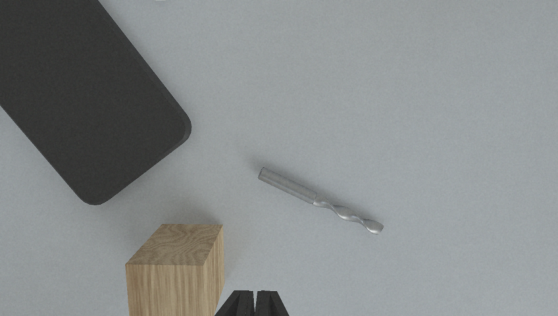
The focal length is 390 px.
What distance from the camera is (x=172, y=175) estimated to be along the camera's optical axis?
8.42 inches

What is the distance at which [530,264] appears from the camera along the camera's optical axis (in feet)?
0.711

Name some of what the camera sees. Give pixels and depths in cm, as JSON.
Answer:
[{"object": "phone", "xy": [85, 95], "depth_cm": 19.9}, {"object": "block", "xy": [177, 272], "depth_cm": 17.1}]

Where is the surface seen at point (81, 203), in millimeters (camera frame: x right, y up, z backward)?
(-112, -26, -219)

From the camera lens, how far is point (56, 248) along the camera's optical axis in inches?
8.85

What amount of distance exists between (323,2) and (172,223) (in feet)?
0.471

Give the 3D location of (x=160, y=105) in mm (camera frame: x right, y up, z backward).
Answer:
(-61, 27, -198)

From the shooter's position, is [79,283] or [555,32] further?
[79,283]

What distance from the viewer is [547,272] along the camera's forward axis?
217 mm

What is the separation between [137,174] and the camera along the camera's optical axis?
0.677 feet

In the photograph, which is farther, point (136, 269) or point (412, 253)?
point (412, 253)

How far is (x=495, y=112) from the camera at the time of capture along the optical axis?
20.1cm

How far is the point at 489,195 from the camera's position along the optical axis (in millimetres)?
210

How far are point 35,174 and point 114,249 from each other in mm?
60

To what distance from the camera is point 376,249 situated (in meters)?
0.218

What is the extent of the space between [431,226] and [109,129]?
18.1 cm

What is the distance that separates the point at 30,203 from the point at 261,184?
0.132 metres

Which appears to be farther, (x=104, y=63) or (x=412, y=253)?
(x=412, y=253)
